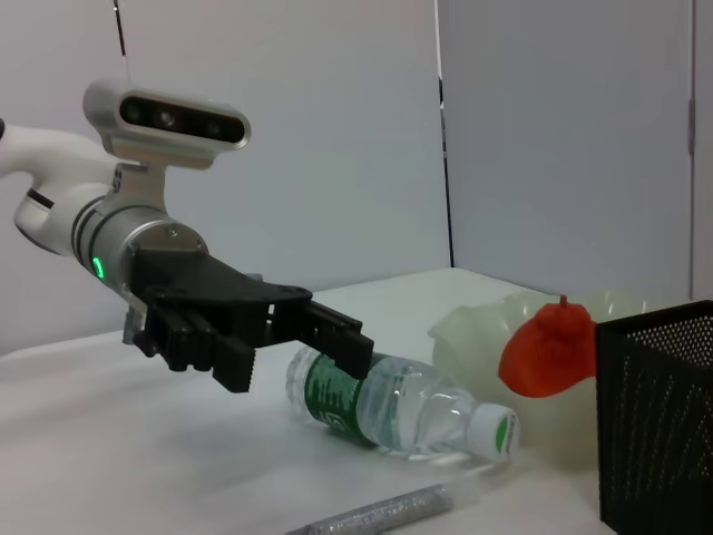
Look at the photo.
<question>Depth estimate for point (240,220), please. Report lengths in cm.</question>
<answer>87.9</answer>
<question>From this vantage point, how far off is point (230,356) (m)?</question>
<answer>0.299</answer>
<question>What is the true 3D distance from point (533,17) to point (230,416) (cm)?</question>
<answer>53.1</answer>
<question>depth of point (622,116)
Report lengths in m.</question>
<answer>0.655</answer>
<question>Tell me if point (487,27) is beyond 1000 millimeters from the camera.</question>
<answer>no</answer>
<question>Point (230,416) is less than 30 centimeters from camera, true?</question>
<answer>no</answer>
